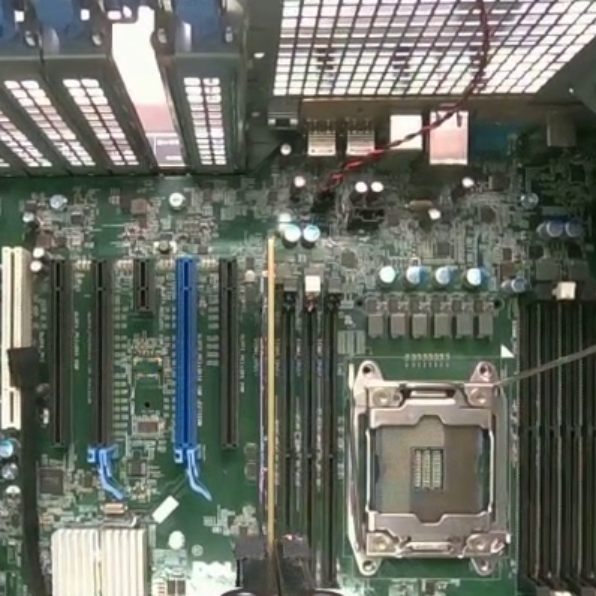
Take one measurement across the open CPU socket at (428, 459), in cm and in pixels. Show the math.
Actual span ≈ 8.4 cm
Opposite edges: (428, 381), (428, 557)
Span in pixels = 557 − 381 = 176 px
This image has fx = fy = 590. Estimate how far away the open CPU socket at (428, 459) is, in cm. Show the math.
Depth = focal length × actual span ÷ span in pixels = 590 × 8.4 ÷ 176 = 28.2 cm
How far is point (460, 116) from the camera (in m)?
0.26
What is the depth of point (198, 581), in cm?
28.6
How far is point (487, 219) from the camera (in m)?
0.28
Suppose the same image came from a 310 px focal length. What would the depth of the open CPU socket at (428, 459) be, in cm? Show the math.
Depth = focal length × actual span ÷ span in pixels = 310 × 8.4 ÷ 176 = 14.8 cm
